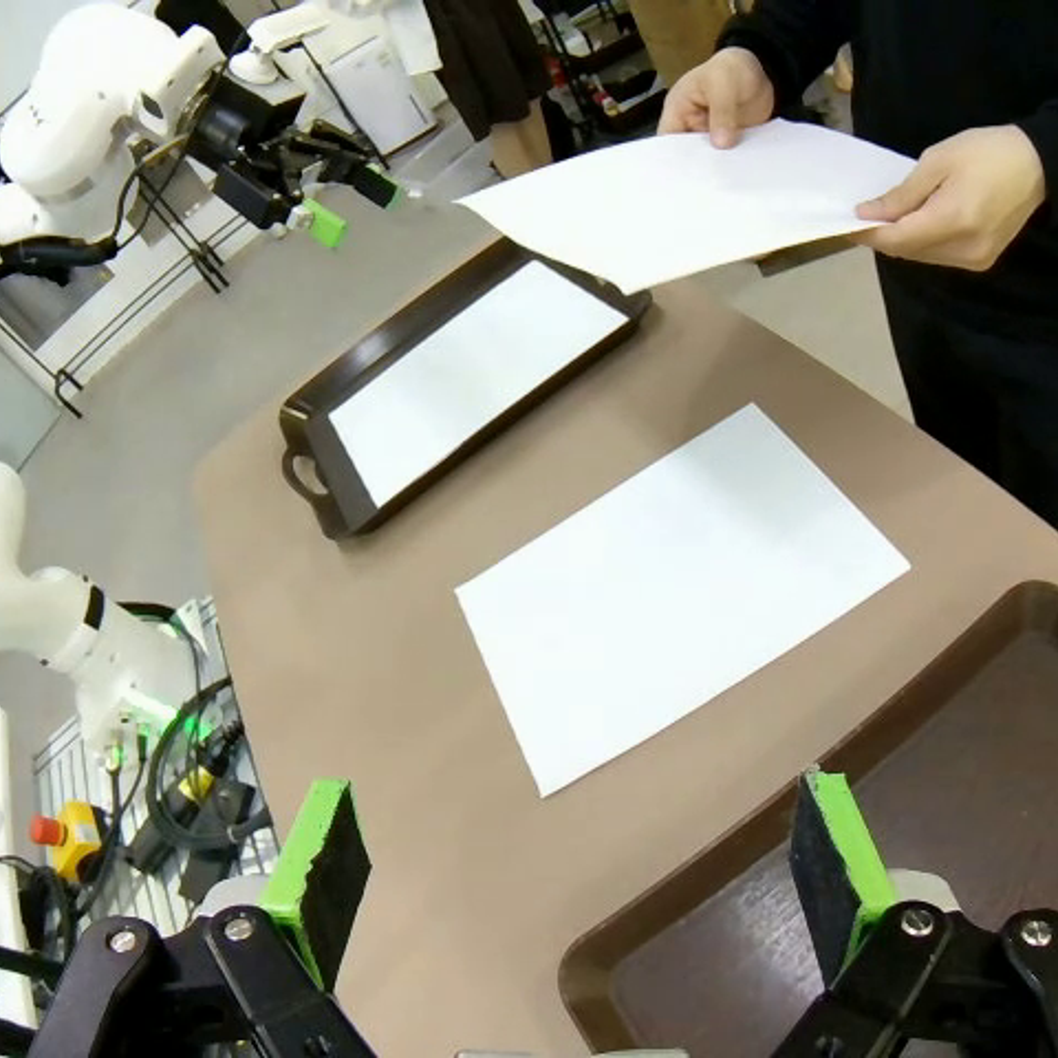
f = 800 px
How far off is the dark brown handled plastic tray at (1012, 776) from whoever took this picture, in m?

0.404 m.

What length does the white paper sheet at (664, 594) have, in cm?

29.3 cm.

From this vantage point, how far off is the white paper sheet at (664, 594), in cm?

58.0 cm.

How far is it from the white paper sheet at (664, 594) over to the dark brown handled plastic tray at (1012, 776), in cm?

27.8 cm.

